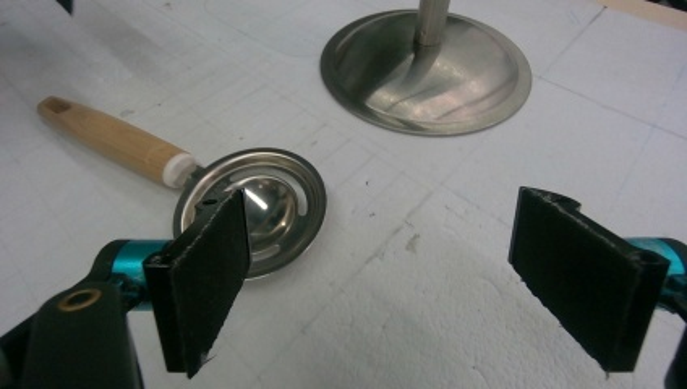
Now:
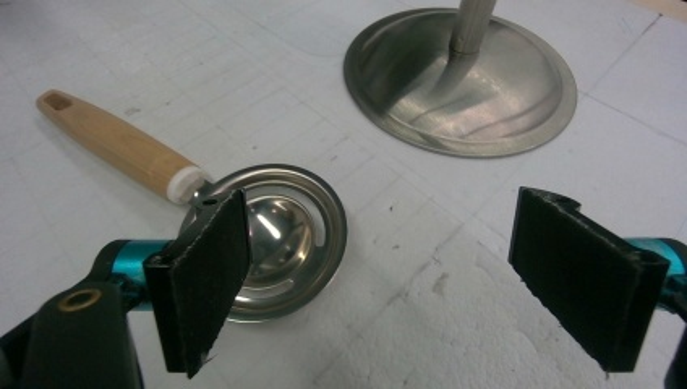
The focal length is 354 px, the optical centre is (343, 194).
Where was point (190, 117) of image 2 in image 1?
[181, 115]
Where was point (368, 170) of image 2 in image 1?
[345, 152]
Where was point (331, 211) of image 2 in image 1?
[313, 187]
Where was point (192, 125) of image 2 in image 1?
[182, 122]
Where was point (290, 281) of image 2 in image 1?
[277, 245]
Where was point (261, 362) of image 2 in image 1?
[254, 317]
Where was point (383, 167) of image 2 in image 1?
[359, 148]
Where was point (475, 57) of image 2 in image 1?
[438, 49]
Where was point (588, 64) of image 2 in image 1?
[542, 51]
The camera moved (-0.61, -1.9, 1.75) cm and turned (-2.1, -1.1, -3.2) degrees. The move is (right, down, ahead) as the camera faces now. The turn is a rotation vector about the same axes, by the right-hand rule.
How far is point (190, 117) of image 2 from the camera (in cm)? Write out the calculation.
Same point in image 1: (181, 115)
Lens distortion: small
Corrected for the turn = (181, 115) rotated by (2.1, 1.1, 3.2) degrees = (193, 93)
Parallax in y = 93 − 117 = -24 px
Pixels from centre = 93 − 194 = -101 px
Depth = (focal length × move down − pixels from centre × move ahead) / parallax = (354 × (-1.9) − (-101) × 1.75) / (-24) = (-672.6 − (-176.75)) / (-24) = -495.85 / (-24) = 20.7 cm
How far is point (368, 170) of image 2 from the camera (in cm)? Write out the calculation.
Same point in image 1: (345, 152)
Lens distortion: small
Corrected for the turn = (345, 152) rotated by (2.1, 1.1, 3.2) degrees = (355, 139)
Parallax in y = 139 − 170 = -31 px
Pixels from centre = 139 − 194 = -55 px
Depth = (focal length × move down − pixels from centre × move ahead) / parallax = (354 × (-1.9) − (-55) × 1.75) / (-31) = (-672.6 − (-96.25)) / (-31) = -576.35 / (-31) = 18.6 cm
